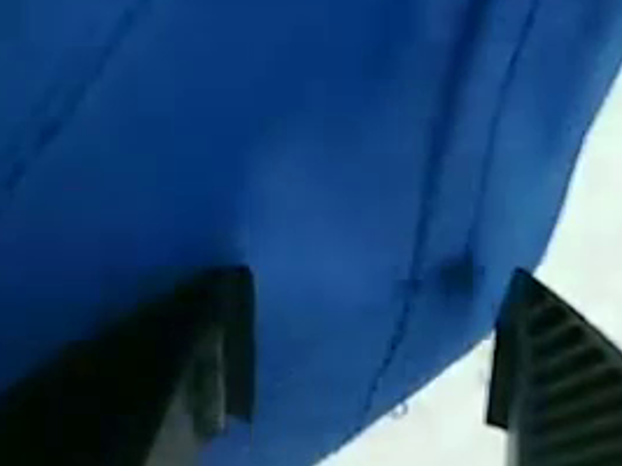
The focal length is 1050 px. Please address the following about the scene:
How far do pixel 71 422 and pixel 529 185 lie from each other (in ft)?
0.21

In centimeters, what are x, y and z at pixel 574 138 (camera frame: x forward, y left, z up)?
(13.2, -3.3, 1.2)

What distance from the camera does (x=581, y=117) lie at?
0.427 feet

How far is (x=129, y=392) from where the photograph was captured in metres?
0.11

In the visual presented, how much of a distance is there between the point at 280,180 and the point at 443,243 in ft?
0.08

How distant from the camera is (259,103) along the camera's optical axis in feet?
0.42

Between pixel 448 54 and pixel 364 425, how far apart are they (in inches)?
2.24

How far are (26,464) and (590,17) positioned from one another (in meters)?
0.08

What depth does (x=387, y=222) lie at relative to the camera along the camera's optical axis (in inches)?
5.40

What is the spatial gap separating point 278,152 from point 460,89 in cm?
2.4

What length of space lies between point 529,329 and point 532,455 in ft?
0.08

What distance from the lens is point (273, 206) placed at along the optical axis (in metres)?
0.14

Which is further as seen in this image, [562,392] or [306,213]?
[306,213]

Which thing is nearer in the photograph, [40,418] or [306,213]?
[40,418]

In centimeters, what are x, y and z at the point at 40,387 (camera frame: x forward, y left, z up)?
(11.1, 2.8, -1.6)

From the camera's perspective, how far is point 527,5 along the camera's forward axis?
12.3cm

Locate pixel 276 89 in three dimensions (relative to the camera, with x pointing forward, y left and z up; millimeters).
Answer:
(128, 4, 18)

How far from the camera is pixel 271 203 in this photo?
13.5cm

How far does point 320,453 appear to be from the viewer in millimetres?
157

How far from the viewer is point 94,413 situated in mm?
106
